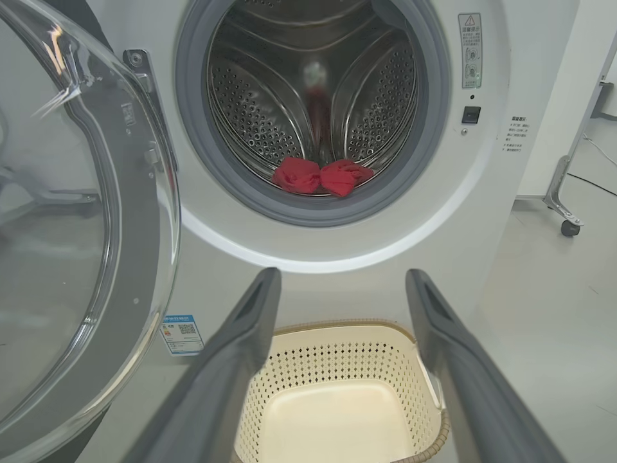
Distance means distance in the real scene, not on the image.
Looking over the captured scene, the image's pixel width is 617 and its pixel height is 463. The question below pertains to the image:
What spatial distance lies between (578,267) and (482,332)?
1.490 feet

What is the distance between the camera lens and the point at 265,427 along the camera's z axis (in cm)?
48.5

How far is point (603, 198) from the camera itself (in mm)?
1174

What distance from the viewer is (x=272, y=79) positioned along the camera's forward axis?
27.41 inches

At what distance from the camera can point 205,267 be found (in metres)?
0.479

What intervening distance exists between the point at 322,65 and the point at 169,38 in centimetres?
37.8

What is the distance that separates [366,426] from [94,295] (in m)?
0.428

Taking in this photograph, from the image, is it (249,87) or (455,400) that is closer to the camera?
(455,400)

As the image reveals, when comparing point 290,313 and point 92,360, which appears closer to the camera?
point 92,360

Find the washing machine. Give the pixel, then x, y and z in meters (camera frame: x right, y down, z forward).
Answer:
(477, 189), at (0.234, -0.059, 0.410)

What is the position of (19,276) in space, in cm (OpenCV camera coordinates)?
(-19.4, 3.1, 22.6)

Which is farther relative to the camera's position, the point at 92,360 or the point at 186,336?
the point at 186,336

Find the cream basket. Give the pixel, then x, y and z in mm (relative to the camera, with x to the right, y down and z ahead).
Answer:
[349,350], at (70, 205, 519)

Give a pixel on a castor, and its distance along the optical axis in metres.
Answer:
(571, 227), 0.923 metres

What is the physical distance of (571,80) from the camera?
81.9 cm

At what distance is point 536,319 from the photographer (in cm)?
64.9

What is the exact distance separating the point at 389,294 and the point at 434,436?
214mm

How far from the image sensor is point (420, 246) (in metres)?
0.459

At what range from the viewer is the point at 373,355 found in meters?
0.519

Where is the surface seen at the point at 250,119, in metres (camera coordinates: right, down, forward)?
(-0.129, -0.252, 0.738)
